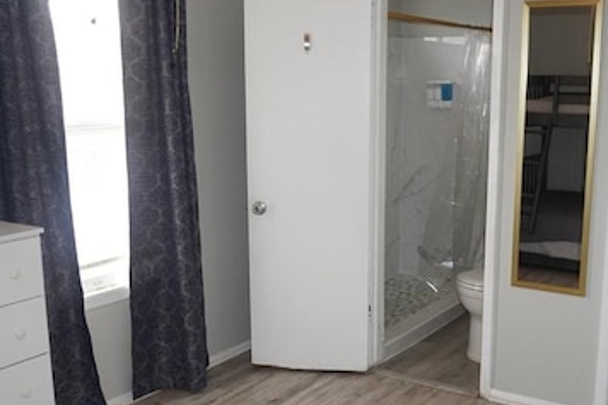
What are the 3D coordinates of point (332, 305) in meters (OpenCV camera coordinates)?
(0.15, 0.54, 3.61)

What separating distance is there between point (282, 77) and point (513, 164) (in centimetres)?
122

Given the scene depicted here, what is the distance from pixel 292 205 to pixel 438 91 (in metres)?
1.33

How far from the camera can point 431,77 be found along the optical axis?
4239 mm

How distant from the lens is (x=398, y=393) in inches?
134

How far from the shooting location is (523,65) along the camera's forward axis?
3.01 meters

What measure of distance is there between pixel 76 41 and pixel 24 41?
0.33 meters

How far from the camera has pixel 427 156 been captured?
14.2 ft

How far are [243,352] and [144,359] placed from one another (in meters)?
0.76

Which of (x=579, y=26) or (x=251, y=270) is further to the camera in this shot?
(x=251, y=270)

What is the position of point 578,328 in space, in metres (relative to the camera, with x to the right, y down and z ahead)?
(1.25, 0.57, 3.01)

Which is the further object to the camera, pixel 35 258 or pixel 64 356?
pixel 64 356

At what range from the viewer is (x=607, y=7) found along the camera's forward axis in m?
2.78

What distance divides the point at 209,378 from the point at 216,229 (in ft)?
2.59

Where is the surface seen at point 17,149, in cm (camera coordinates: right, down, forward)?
(-108, -20, 279)

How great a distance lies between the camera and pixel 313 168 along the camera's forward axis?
3.54 meters

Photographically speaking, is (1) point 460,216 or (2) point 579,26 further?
(1) point 460,216

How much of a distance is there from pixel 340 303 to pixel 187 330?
2.57 ft

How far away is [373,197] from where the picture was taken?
140 inches

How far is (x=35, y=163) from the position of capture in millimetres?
2833

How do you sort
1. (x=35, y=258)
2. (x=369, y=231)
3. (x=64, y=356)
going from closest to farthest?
(x=35, y=258), (x=64, y=356), (x=369, y=231)

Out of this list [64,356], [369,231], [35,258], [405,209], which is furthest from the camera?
[405,209]

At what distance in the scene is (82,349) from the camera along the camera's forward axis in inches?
121
